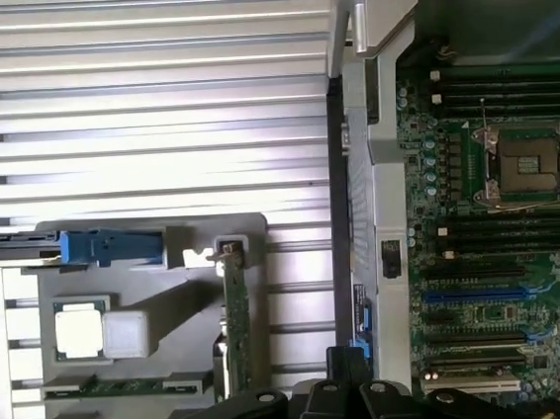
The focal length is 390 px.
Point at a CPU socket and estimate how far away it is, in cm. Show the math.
Location: (530, 159)
Endpoints: (525, 123), (528, 203)
Size in the image = √((528 − 525)² + (203 − 123)²) = 80 px
True size ≈ 7.3 cm
Depth = focal length × true size ÷ size in the image = 390 × 7.3 ÷ 80 = 35.6 cm
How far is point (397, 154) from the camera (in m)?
0.206
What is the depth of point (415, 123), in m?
0.350
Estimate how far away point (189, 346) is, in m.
0.368
